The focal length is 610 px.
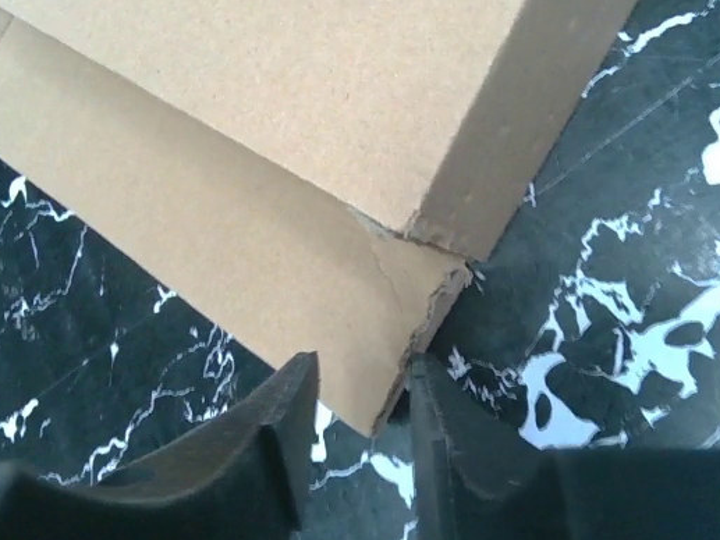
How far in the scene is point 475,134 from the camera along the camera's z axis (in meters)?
0.127

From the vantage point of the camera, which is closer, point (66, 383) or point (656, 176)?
point (656, 176)

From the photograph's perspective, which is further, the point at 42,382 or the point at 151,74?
the point at 42,382

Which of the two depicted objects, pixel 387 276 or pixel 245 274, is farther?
pixel 245 274

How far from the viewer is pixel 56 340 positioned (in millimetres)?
266

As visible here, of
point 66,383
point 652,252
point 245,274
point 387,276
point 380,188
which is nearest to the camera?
point 380,188

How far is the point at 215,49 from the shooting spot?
0.151 meters

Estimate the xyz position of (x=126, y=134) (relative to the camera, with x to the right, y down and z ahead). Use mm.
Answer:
(-91, -53, 242)

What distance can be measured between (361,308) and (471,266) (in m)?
0.036

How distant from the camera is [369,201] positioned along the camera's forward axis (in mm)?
128

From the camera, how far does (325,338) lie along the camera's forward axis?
192 millimetres

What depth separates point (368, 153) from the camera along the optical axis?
0.129m

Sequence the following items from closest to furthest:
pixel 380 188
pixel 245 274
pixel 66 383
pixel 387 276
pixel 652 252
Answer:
pixel 380 188, pixel 652 252, pixel 387 276, pixel 245 274, pixel 66 383

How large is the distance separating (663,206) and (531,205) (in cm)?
3.5

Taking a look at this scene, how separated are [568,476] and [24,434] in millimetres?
291

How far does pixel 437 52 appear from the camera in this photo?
124 millimetres

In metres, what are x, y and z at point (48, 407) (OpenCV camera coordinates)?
(-0.135, 0.060, 0.265)

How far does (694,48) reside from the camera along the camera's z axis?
15.7 centimetres

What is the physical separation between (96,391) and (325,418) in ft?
0.360

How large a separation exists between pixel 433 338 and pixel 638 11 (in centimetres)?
10.9

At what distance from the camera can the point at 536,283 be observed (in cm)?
17.1

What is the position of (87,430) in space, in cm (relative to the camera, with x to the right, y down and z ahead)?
(-11.3, 6.7, 25.3)

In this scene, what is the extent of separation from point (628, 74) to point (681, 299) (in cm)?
6.4
